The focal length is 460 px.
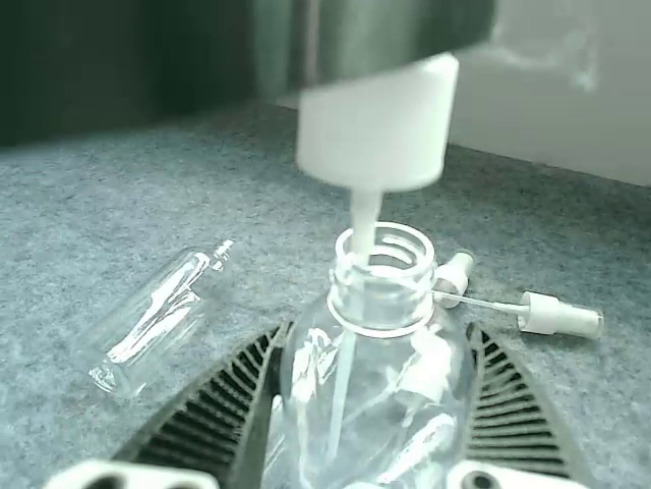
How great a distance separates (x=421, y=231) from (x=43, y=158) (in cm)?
38.9

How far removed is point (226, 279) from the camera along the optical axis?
31.3 centimetres

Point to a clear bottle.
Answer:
[371,357]

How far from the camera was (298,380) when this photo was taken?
11.1 cm

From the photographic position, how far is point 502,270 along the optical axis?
31.3 cm

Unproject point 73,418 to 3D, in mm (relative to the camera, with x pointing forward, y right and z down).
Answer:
(230, -132, 86)

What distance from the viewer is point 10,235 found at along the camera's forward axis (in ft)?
1.18

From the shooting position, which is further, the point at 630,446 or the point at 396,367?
the point at 630,446

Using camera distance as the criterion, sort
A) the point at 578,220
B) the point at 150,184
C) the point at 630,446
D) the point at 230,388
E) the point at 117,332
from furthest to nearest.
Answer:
the point at 150,184 > the point at 578,220 > the point at 117,332 > the point at 630,446 > the point at 230,388

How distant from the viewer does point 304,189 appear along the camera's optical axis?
40.6cm

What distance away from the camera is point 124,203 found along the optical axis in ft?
1.30

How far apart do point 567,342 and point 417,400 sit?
0.20 meters

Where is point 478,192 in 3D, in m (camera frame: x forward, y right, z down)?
(0.393, 0.121, -0.045)

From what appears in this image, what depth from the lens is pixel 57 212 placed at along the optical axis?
0.39m

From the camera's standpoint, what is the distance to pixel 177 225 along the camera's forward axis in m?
0.37

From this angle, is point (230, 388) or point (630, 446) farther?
point (630, 446)

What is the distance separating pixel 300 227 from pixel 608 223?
235mm

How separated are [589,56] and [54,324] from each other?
43.4cm
